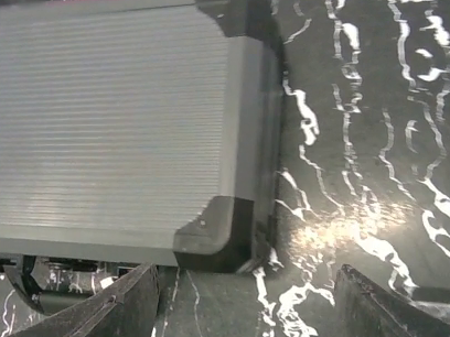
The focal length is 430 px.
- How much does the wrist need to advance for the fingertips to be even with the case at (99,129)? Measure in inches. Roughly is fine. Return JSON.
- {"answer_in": 7}
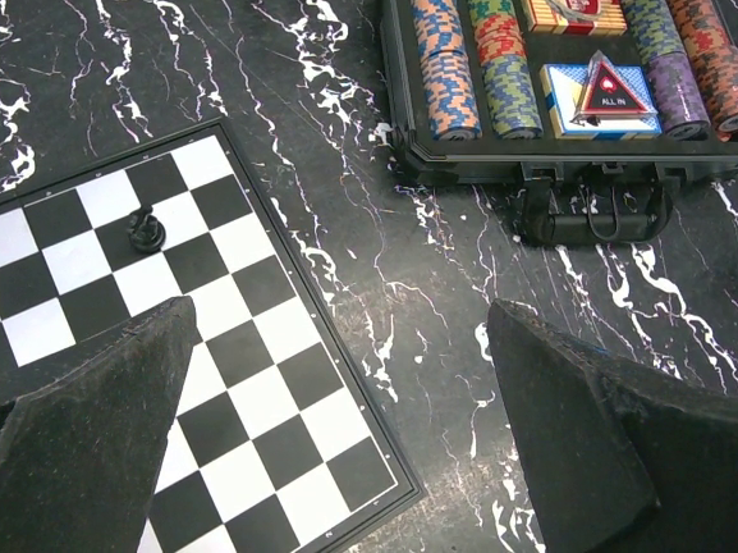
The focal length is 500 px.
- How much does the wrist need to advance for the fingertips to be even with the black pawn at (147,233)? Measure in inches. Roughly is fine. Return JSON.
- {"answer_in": 6}
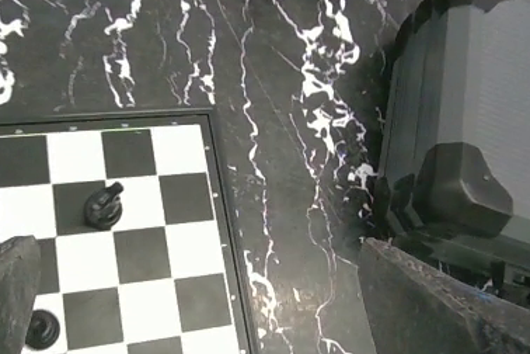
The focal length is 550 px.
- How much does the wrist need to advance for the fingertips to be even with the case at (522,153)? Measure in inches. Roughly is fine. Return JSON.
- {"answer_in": 6}
